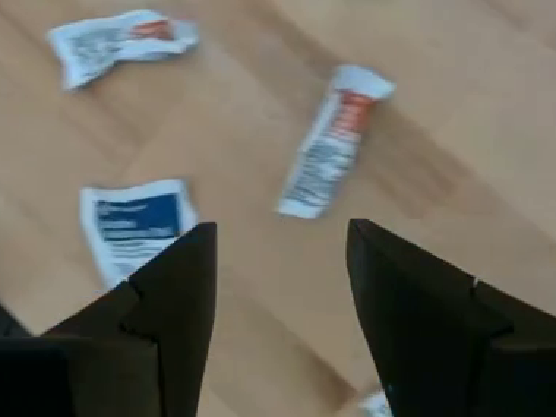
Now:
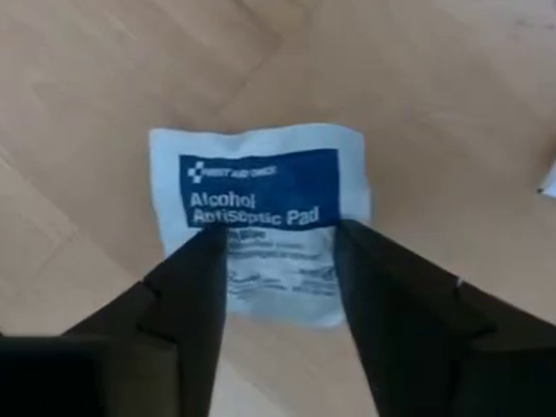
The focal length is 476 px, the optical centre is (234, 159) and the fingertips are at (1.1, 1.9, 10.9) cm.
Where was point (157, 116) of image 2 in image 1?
[86, 181]
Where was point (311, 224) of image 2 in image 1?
[167, 236]
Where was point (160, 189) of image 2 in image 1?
[86, 220]
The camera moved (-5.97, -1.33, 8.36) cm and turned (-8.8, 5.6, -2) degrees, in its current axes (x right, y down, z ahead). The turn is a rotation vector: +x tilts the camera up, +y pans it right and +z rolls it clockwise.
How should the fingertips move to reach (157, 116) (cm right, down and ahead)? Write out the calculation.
Match in image 1: (86, 181)
Lens distortion: small
Corrected for the turn = (86, 181) rotated by (8.8, -5.6, 2) degrees = (33, 101)
Shift in x = 33 - 157 = -124 px
Pixels from centre = 33 - 234 = -201 px
Depth = (focal length * move right - pixels from centre * move ahead) / shift = (476 * (-5.97) - (-201) * 8.36) / (-124) = (-2841.72 - (-1680.36)) / (-124) = -1161.36 / (-124) = 9.4 cm
Right of the camera = (x - centre x) * depth / focal length = (157 - 234) * 9.4 / 476 = -1.5 cm
Down from the camera = (y - centre y) * depth / focal length = (116 - 159) * 9.4 / 476 = -0.8 cm
Offset = (right, down, depth) - fingertips = (-1.5, -0.8, 9.4) - (1.1, 1.9, 10.9) = (-2.6, -2.7, -1.5) cm
Between the fingers? no
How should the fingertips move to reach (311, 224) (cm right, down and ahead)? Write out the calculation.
Match in image 1: (167, 236)
Lens distortion: small
Corrected for the turn = (167, 236) rotated by (8.8, -5.6, 2) degrees = (118, 160)
Shift in x = 118 - 311 = -193 px
Pixels from centre = 118 - 234 = -116 px
Depth = (focal length * move right - pixels from centre * move ahead) / shift = (476 * (-5.97) - (-116) * 8.36) / (-193) = (-2841.72 - (-969.76)) / (-193) = -1871.96 / (-193) = 9.7 cm
Right of the camera = (x - centre x) * depth / focal length = (311 - 234) * 9.7 / 476 = 1.6 cm
Down from the camera = (y - centre y) * depth / focal length = (224 - 159) * 9.7 / 476 = 1.3 cm
Offset = (right, down, depth) - fingertips = (1.6, 1.3, 9.7) - (1.1, 1.9, 10.9) = (0.5, -0.6, -1.2) cm
Between the fingers? yes
